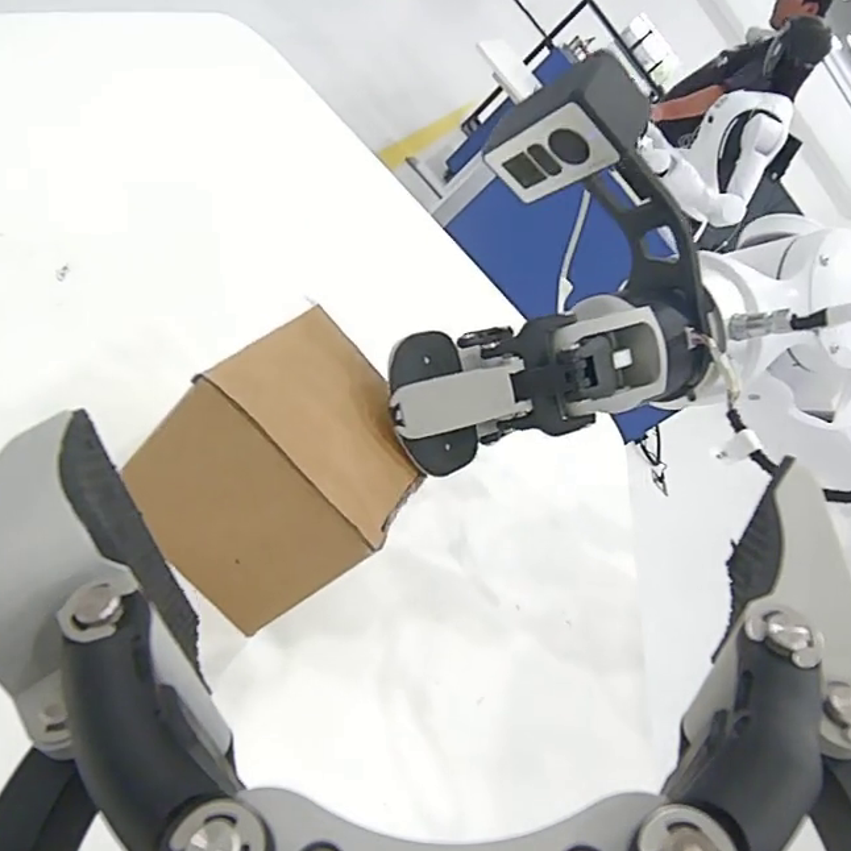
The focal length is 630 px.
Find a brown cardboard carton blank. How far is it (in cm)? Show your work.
Pixel: (279, 472)
Edges: (210, 370), (343, 571)
Apparent span = sqrt((343 - 210)^2 + (571 - 370)^2) = 241 px
Physical span ≈ 8.0 cm
Depth = focal length * physical span / apparent span = 630 * 8.0 / 241 = 20.9 cm
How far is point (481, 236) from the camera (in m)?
1.179
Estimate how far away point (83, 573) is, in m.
0.077
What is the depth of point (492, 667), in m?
0.348
